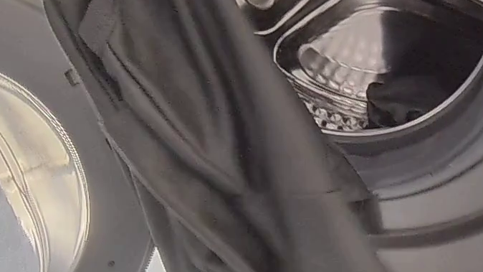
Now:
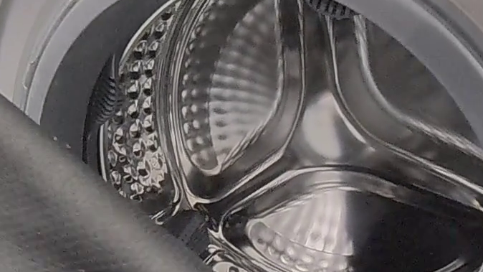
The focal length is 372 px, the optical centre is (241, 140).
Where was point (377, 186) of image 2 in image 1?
[414, 7]
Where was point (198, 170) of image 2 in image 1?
[253, 6]
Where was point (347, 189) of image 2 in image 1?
[386, 9]
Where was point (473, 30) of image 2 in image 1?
out of view
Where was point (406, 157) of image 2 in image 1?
out of view
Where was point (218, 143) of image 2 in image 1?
out of view
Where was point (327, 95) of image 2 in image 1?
out of view
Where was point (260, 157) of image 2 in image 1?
out of view
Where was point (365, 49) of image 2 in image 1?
out of view
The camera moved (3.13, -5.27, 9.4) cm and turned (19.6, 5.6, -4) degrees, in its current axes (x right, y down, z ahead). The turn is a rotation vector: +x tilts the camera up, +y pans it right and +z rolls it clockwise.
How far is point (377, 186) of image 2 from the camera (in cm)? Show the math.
Match in image 1: (414, 7)
Lens distortion: too large to triangulate
Depth by eye ~ 42.8 cm
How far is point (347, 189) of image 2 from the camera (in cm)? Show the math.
Match in image 1: (386, 9)
Lens distortion: too large to triangulate
Depth by eye ~ 44.6 cm
